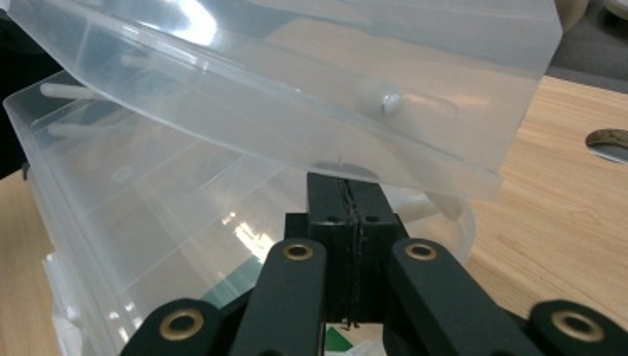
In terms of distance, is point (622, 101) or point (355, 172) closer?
point (355, 172)

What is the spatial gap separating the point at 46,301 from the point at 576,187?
1.579 ft

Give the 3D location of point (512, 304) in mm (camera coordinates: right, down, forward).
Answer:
(137, 87, 255)

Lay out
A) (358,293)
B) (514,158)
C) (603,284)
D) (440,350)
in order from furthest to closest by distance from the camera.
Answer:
1. (514,158)
2. (603,284)
3. (358,293)
4. (440,350)

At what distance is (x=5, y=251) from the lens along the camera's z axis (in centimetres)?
39.0

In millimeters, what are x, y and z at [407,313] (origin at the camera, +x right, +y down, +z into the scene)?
(16, 24, 65)

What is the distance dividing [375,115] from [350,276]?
54mm

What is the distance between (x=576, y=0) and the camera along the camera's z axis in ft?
4.85

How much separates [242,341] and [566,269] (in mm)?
290

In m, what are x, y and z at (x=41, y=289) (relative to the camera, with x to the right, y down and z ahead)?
(-0.259, 0.106, 0.341)

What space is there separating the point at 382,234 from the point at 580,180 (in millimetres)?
320

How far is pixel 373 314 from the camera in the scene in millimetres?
84

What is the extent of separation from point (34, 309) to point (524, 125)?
50.4 cm

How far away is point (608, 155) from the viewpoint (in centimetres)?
33.5

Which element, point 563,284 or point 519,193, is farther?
point 519,193

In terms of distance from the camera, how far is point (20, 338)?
1.007 feet

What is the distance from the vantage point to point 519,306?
25.2 cm

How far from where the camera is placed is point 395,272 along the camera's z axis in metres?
0.07

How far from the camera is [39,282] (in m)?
0.35

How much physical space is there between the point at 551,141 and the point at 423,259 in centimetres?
35.5

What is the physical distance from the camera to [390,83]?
0.377ft

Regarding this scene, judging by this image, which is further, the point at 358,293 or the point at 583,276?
the point at 583,276

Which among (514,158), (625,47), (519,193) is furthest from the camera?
(625,47)
